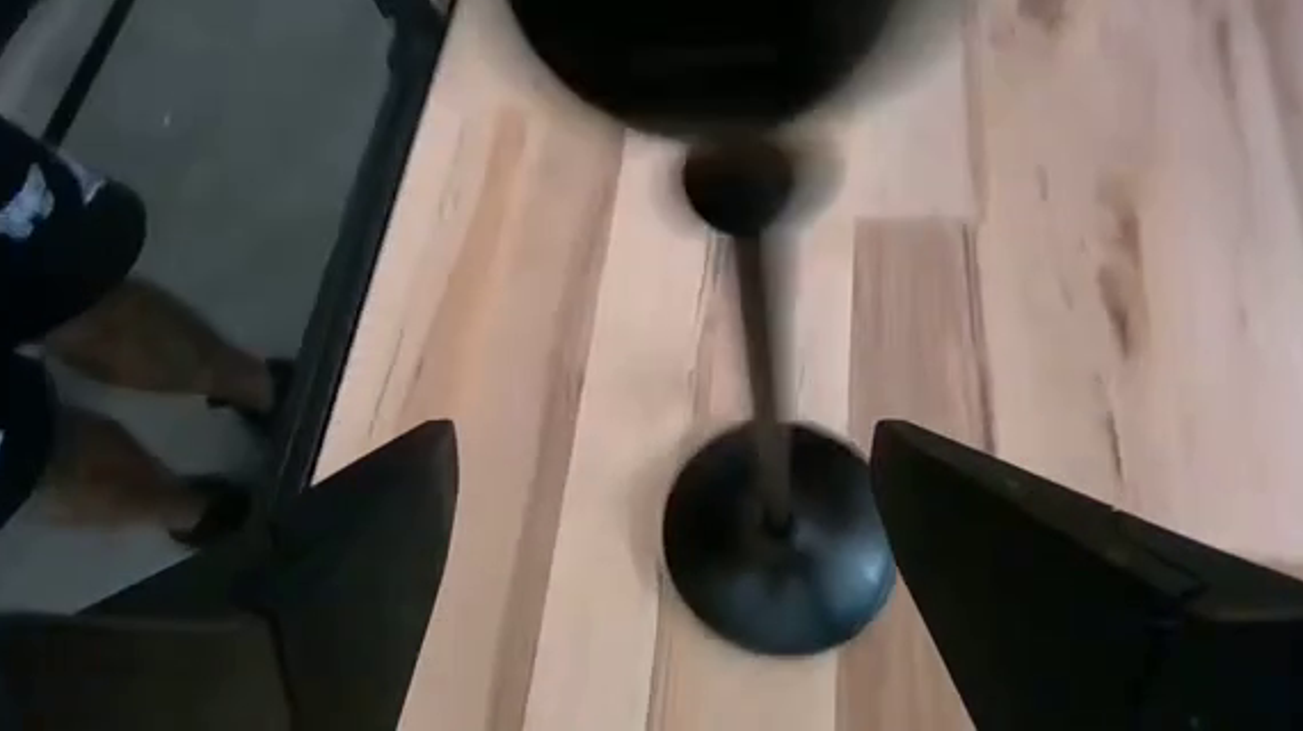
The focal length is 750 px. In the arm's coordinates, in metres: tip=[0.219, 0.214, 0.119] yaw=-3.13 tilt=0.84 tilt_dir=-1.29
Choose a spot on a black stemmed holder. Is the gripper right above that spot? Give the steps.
Black stemmed holder: at (780, 560)
Going straight down, the gripper lands at: (769, 561)
Offset right in the image ≈ 0.004 m
Offset up in the image ≈ 0.000 m
Image right, in the arm's axes = (cos(yaw), sin(yaw)) = (cos(-3.13), sin(-3.13)) = (-1.000, -0.012)
Image up, in the arm's axes = (-sin(yaw), cos(yaw)) = (0.012, -1.000)
Move = offset right × image right + offset up × image up = 0.004 × (-1.000, -0.012) + 0.000 × (0.012, -1.000) = (-0.004, 0.000) m
Target = tip + move = (0.219, 0.214) + (-0.004, 0.000) = (0.215, 0.214) m
Distance to move = √((-0.004)² + 0.000²) = 0.004 m
Lined up (within 0.02 m)? 0.004 < 0.02, so yes
